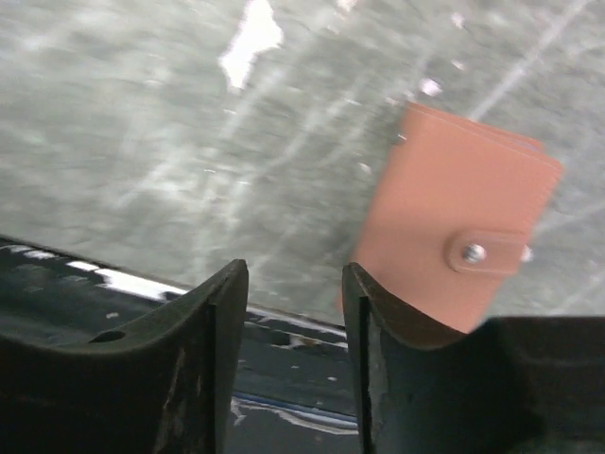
In the left-right direction, how far is the card holder at x=454, y=227 from the fingers? From here, 2.8 inches right.
